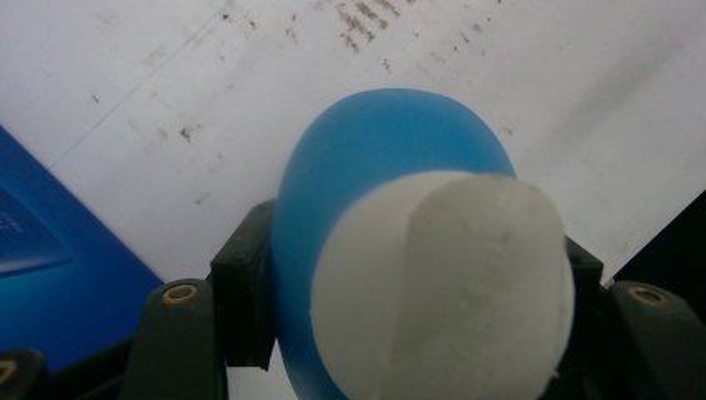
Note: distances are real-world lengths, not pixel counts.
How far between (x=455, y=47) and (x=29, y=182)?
258mm

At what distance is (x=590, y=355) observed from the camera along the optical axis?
73mm

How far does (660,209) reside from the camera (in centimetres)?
23.9

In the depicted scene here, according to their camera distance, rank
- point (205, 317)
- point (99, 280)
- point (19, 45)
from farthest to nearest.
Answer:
point (19, 45) → point (99, 280) → point (205, 317)

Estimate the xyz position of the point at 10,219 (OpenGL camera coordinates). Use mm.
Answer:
(-157, -8, -164)

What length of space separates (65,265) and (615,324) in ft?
0.70

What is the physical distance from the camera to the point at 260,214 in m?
0.10

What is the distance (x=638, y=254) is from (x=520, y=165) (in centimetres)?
10.6

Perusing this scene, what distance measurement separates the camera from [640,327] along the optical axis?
60 mm

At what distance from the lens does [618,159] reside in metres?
0.24

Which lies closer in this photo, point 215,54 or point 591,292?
point 591,292

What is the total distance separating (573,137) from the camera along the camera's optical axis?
234 mm

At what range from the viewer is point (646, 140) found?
237mm

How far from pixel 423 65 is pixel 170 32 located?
0.516 feet

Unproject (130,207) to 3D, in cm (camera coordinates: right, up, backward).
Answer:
(-13.8, -0.4, -22.3)

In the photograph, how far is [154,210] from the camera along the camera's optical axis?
22.4 centimetres

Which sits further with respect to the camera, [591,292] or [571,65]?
[571,65]

